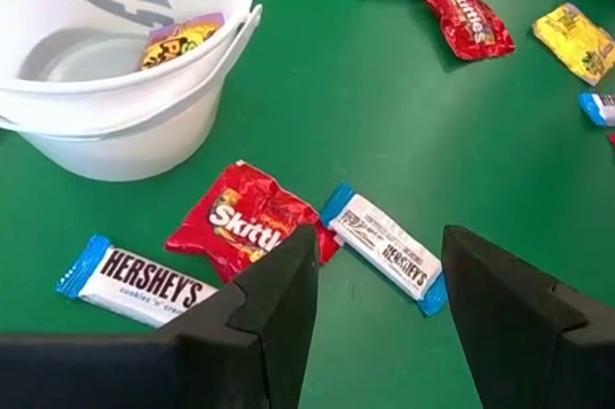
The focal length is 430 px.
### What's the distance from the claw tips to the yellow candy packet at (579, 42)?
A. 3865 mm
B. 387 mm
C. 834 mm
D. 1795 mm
B.

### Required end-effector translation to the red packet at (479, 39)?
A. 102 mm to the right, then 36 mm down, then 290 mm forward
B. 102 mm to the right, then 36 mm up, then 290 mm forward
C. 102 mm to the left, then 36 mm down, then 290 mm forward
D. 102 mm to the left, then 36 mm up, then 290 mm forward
B.

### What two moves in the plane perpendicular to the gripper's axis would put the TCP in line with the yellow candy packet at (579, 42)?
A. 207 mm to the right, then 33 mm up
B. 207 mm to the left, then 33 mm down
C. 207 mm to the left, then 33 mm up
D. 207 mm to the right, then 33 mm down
A.

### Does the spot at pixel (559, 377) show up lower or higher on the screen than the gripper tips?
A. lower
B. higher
A.

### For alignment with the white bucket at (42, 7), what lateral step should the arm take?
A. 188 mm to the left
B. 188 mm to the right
A.

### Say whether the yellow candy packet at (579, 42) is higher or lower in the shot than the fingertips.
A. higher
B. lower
A.

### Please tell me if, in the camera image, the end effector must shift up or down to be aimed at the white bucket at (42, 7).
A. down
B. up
B.

